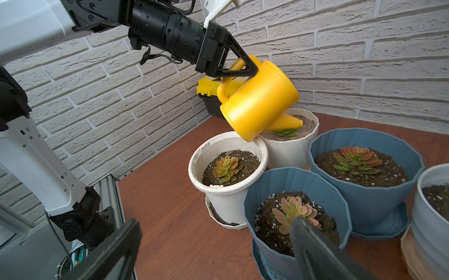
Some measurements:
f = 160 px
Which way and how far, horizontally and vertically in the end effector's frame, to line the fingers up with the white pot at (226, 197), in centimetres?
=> right by 1.6 and down by 12.9
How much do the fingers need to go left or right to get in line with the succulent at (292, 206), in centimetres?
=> right by 11.5
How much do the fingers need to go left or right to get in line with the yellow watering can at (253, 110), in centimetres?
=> right by 6.2
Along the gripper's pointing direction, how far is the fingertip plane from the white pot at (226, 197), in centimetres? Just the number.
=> 14.6
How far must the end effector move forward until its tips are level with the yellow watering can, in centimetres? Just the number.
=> 20.6
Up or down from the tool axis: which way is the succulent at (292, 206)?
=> down
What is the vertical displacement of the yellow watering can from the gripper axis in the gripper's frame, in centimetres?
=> up by 0.5
